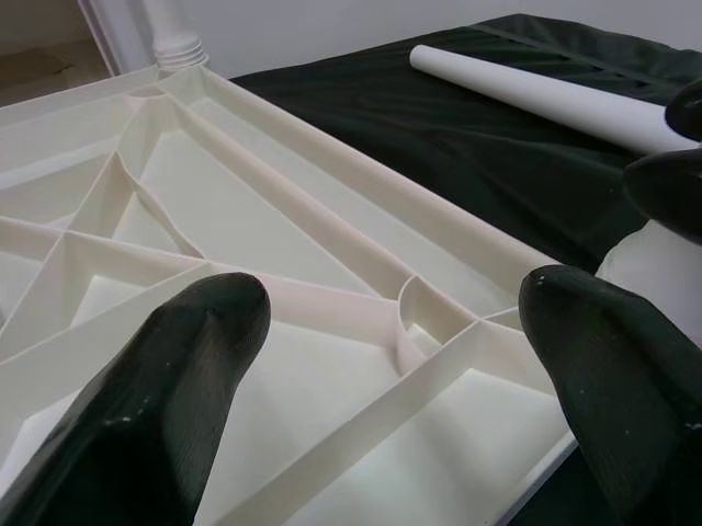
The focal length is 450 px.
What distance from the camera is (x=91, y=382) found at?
0.062 m

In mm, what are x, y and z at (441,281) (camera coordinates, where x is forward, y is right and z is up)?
(209, 41, -9)

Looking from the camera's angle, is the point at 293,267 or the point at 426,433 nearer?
the point at 426,433

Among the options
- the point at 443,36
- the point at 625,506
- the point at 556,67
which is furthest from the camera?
the point at 443,36

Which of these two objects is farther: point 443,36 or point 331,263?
point 443,36

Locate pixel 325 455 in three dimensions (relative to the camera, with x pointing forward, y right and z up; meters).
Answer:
(0.138, -0.009, -0.060)

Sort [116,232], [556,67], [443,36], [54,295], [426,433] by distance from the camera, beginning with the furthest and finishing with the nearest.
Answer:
[443,36]
[556,67]
[116,232]
[54,295]
[426,433]

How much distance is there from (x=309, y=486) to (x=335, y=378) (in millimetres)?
44

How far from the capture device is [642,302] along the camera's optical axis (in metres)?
0.074

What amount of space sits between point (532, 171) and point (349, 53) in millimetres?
371

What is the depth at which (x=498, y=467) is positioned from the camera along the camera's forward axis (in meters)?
0.137

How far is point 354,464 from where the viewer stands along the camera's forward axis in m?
0.146

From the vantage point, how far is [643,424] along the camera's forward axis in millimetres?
64

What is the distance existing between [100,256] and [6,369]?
2.70 inches

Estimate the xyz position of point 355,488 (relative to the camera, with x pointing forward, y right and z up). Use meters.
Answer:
(0.140, 0.001, -0.071)

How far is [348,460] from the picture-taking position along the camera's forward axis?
0.473 feet

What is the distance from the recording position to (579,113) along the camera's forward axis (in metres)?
0.323

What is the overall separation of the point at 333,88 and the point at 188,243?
10.94 inches

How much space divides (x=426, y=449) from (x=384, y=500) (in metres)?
0.021

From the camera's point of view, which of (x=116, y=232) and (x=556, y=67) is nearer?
(x=116, y=232)

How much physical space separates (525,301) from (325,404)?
0.305ft

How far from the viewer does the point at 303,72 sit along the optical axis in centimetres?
50.6

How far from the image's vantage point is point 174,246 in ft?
0.796
